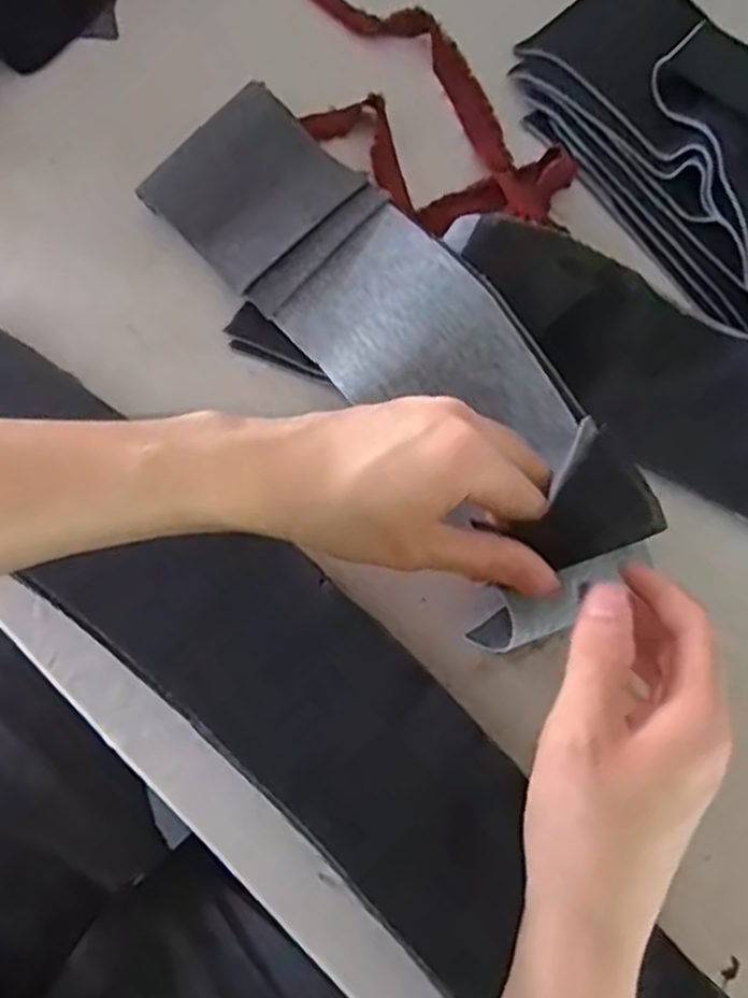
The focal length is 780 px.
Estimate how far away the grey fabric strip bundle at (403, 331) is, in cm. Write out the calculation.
Opposite edges: (201, 124), (572, 623)
True size ~ 31.5 cm
Size in pixels = sqrt((572 - 201)**2 + (623 - 124)**2) = 622 px
Depth = focal length * true size / size in pixels = 780 * 31.5 / 622 = 39.5 cm
